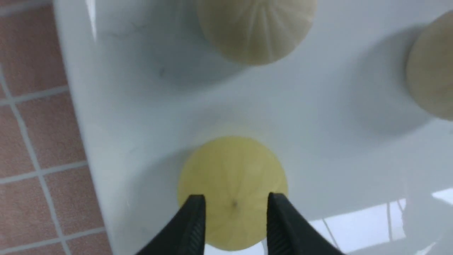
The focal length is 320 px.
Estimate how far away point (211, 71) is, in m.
0.166
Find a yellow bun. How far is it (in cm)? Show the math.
Location: (255, 29)
Edges: (204, 32), (307, 32)
Size in the image = 307 - 204 = 103 px
Actual size: about 4.3 cm
Distance = focal length * actual size / size in the image = 320 * 4.3 / 103 = 13.4 cm
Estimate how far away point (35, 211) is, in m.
0.184
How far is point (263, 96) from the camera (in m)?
0.174
